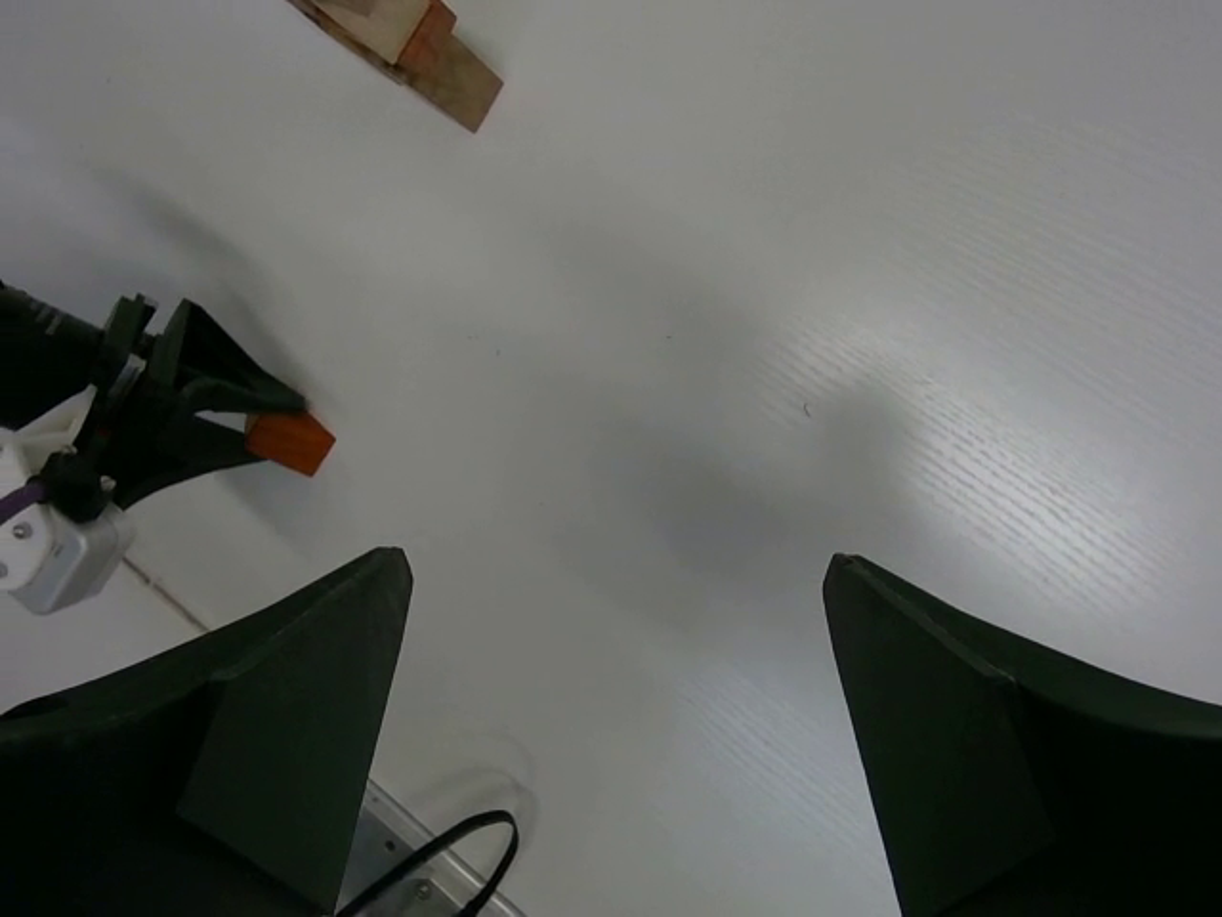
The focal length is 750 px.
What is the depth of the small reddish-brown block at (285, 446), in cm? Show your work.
Real size ≈ 3.0 cm
Endpoints: (278, 464), (297, 416)
Apparent size = √((297 - 278)² + (464 - 416)²) = 52 px
Distance from the camera = focal length · real size / apparent size = 750 · 3.0 / 52 = 43.3 cm
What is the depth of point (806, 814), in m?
0.361
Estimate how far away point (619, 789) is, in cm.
38.9
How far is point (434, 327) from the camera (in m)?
0.401
